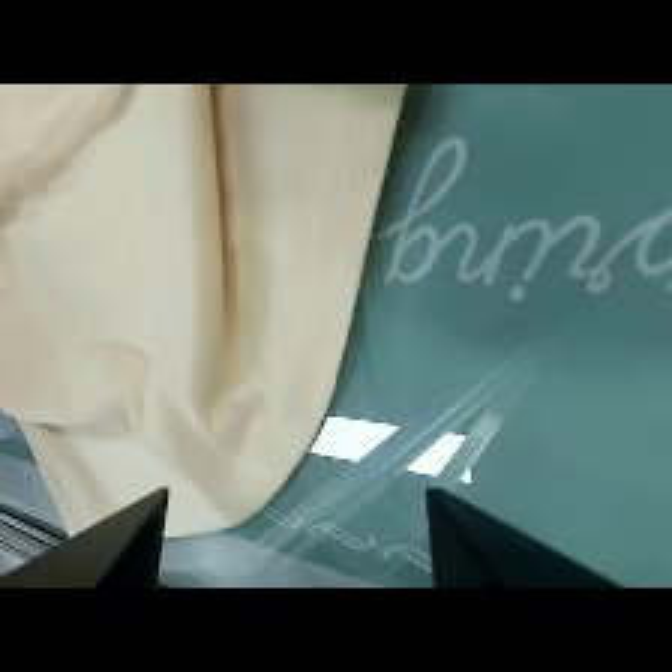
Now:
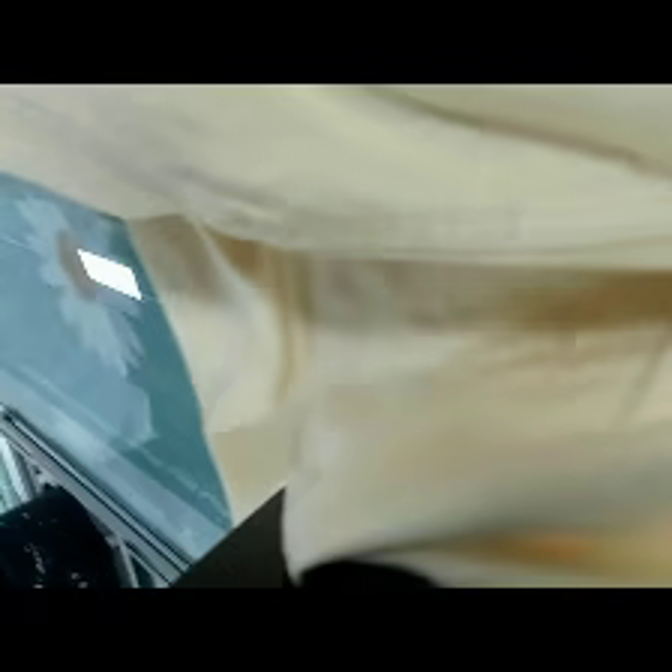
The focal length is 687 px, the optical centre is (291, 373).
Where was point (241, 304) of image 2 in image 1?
out of view
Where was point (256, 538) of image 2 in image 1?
on the gripper
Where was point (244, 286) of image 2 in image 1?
out of view
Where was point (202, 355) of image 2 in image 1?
out of view
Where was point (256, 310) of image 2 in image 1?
out of view
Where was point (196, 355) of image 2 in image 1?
out of view
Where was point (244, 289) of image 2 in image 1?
out of view
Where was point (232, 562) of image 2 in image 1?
on the gripper
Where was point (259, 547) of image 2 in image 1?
on the gripper
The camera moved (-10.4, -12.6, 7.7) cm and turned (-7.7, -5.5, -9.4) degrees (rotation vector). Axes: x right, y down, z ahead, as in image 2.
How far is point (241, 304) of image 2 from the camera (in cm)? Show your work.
Same point in image 1: out of view, so can't triangulate
Estimated depth ~ 29.1 cm
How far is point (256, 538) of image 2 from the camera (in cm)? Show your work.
Same point in image 1: it moves with the camera, so can't triangulate
Estimated depth ~ 15.6 cm
